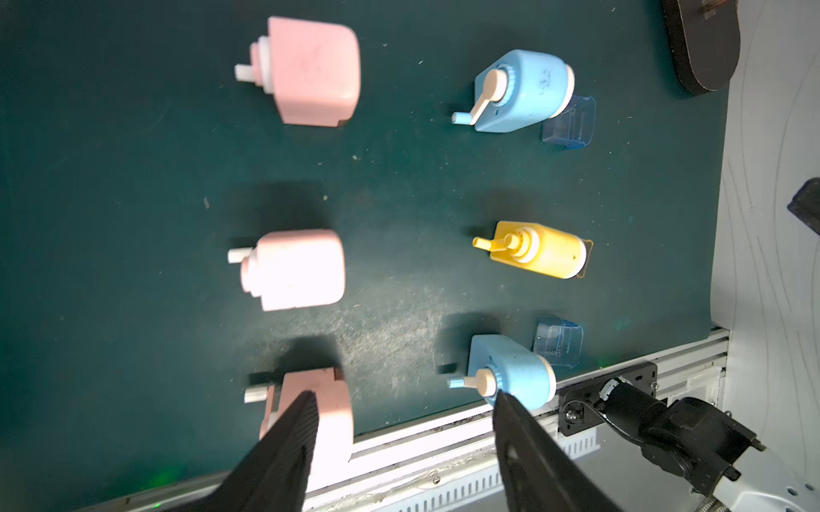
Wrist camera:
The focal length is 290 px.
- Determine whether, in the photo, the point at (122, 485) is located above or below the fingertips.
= below
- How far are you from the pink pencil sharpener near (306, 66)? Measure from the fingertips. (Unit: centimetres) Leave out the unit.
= 21.7
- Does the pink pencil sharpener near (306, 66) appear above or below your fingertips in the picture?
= above
